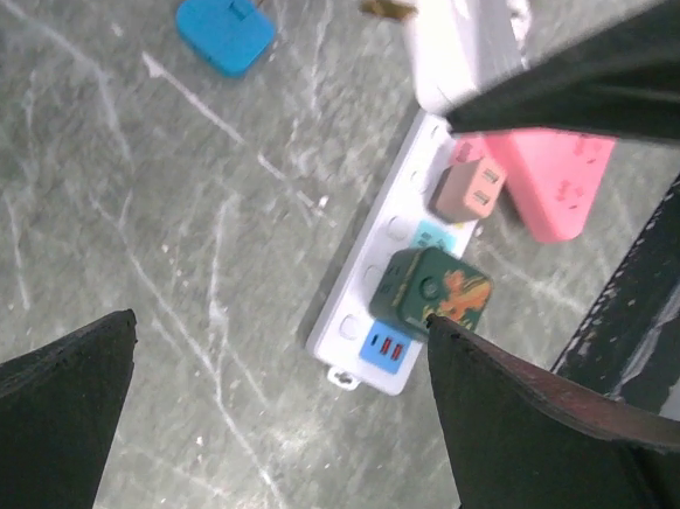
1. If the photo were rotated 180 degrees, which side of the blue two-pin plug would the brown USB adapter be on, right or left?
left
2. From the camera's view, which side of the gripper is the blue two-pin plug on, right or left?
left
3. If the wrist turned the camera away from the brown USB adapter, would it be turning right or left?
left
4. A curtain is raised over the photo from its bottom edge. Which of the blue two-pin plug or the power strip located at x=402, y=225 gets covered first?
the power strip
